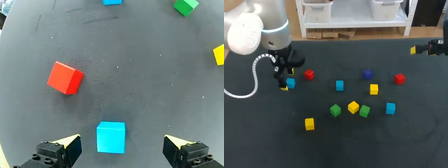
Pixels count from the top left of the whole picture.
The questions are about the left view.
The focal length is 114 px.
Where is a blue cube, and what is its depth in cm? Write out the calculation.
Position in the image: (110, 137)
Endpoints: (96, 137), (125, 137)
Apparent size = 125 - 96 = 29 px
Real size ~ 3.1 cm
Distance from the camera = focal length * real size / apparent size = 114 * 3.1 / 29 = 12.2 cm
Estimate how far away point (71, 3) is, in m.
0.143
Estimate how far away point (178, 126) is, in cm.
14.4
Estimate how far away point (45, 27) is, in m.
0.144
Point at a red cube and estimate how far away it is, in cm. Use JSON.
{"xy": [65, 78], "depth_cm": 11.6}
